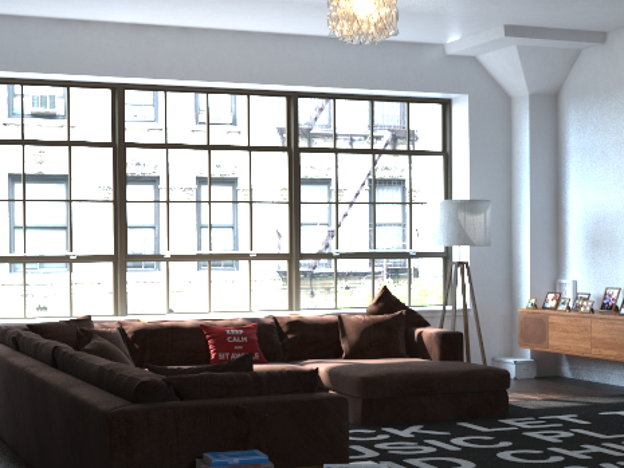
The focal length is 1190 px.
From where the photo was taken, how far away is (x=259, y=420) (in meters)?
4.85

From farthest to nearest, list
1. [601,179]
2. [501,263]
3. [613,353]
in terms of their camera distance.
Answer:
[501,263]
[601,179]
[613,353]

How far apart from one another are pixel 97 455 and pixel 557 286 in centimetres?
674

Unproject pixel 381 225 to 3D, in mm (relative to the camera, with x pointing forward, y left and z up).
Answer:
(10833, -635, 72)

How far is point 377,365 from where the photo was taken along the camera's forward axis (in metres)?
8.30

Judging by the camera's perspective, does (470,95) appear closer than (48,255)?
No

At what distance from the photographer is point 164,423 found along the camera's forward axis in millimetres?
4697

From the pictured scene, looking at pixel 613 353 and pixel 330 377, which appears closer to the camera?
pixel 330 377

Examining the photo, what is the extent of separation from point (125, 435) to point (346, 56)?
624cm

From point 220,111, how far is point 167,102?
484 mm

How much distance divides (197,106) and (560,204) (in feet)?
11.1

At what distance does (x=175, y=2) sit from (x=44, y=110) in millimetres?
1636

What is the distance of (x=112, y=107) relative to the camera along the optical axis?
32.4ft

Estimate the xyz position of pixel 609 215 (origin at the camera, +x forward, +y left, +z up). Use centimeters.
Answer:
(1012, -253, 16)

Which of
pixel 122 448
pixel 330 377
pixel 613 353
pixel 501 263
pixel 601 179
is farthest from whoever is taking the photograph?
pixel 501 263

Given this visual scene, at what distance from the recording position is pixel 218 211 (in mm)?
10216

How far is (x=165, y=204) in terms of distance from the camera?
32.9 feet

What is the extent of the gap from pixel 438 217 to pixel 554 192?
1336mm

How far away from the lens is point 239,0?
28.7ft

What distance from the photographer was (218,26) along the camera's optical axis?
9723mm

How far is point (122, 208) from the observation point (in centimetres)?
984

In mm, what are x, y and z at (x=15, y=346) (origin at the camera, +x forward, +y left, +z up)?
(7547, 1886, -718)

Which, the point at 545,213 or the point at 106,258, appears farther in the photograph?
the point at 545,213
